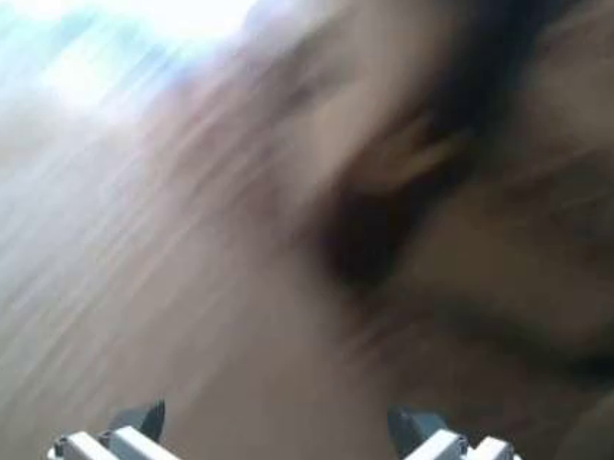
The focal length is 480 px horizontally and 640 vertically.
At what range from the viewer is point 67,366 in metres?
0.599

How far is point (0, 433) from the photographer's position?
512mm

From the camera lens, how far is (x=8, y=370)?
557 millimetres

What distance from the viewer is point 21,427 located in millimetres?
527

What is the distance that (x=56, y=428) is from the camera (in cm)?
54.6

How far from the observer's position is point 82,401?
1.909 ft

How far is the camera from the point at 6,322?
588mm

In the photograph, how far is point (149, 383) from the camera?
64.3 cm

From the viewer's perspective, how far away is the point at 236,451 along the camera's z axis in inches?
25.79
